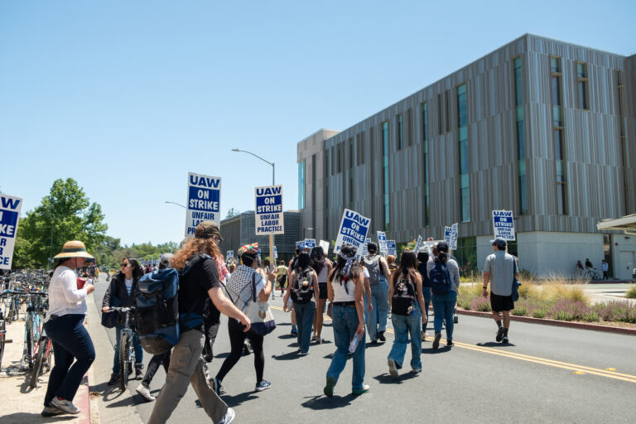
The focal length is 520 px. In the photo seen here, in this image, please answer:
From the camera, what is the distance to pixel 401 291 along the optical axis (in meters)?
7.37

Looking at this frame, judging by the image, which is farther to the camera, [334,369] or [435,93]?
[435,93]

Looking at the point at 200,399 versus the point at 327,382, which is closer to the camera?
the point at 200,399

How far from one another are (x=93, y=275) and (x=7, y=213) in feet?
91.9

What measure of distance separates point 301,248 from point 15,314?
32.6ft

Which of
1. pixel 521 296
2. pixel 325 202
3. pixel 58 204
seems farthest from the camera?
pixel 325 202

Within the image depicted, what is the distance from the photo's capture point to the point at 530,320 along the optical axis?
14164mm

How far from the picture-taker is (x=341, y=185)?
216 feet

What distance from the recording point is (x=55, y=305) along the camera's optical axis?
219 inches

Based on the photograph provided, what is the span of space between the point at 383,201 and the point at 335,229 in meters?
11.6

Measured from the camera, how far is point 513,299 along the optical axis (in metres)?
10.0

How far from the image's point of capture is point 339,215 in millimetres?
64875

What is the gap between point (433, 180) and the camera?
160ft

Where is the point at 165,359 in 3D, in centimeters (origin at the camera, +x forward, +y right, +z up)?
(699, -207, -200)

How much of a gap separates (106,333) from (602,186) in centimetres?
3982

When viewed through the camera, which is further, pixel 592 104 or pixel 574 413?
pixel 592 104

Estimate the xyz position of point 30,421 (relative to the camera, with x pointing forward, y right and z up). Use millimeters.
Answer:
(5309, -2953, -2155)

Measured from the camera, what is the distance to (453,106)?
1842 inches

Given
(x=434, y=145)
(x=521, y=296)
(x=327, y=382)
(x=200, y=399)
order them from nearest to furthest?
(x=200, y=399), (x=327, y=382), (x=521, y=296), (x=434, y=145)

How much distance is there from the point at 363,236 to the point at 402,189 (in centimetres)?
4124

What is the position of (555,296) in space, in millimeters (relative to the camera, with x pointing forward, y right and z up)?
(18375, 8428, -3015)

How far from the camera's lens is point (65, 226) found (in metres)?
57.8

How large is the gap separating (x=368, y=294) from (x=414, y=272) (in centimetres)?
93
